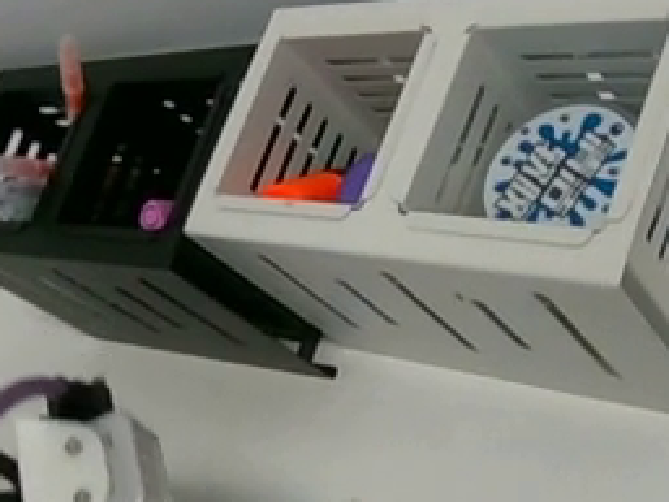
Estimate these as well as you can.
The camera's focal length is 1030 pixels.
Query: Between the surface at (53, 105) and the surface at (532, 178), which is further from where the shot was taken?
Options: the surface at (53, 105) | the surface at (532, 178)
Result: the surface at (53, 105)
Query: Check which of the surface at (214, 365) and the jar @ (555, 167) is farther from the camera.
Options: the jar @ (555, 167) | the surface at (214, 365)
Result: the surface at (214, 365)
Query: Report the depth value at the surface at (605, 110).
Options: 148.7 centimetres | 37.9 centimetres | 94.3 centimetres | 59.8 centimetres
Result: 37.9 centimetres
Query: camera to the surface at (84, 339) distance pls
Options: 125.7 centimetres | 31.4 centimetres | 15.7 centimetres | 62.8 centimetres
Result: 62.8 centimetres
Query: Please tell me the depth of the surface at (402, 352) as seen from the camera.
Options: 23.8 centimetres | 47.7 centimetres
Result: 47.7 centimetres
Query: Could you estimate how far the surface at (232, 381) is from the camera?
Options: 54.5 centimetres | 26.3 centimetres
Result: 54.5 centimetres
